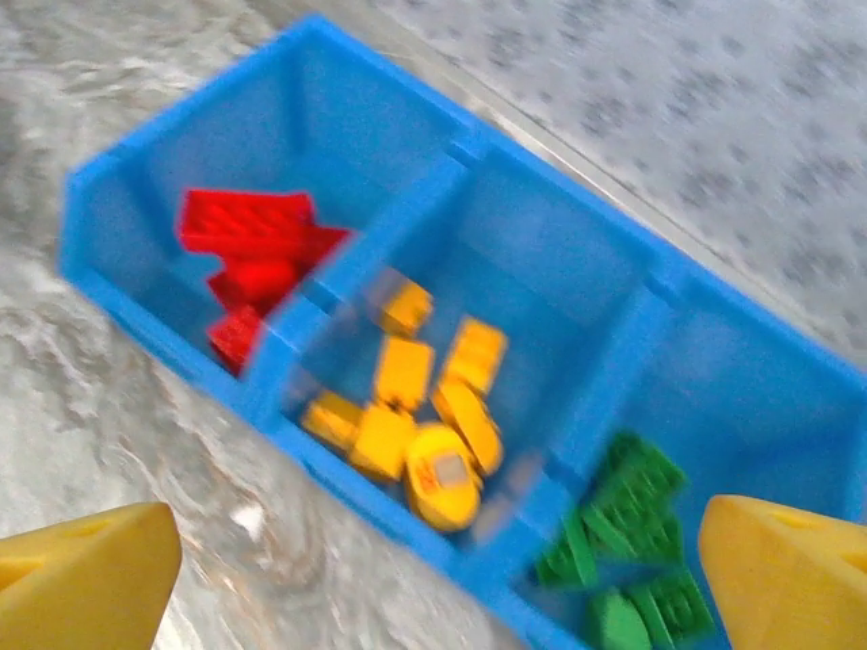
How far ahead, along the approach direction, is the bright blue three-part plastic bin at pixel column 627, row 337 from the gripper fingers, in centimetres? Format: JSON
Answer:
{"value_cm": 20.0}
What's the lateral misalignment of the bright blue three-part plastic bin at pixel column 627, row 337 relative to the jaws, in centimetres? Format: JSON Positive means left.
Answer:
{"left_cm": -11.0}
